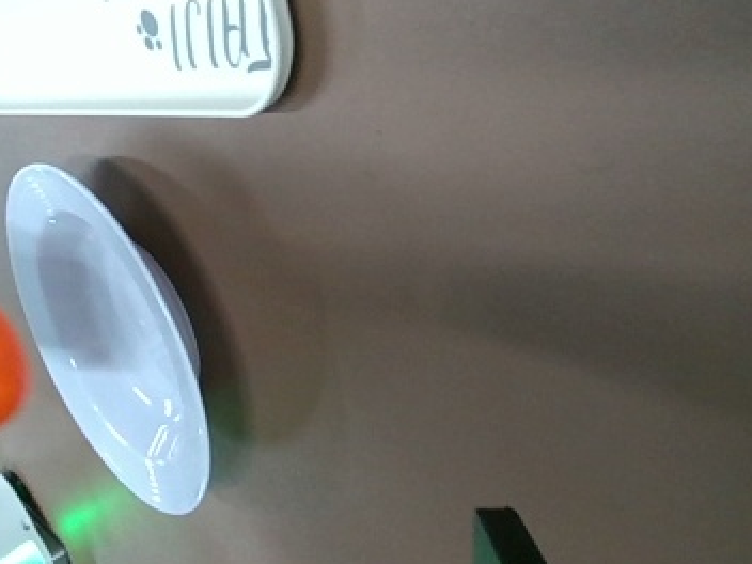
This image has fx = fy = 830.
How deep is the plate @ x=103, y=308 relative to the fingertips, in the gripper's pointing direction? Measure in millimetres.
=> 357 mm.
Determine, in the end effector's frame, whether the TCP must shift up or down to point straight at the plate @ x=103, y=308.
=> Down.
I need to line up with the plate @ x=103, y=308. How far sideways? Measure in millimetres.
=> 101 mm to the left.
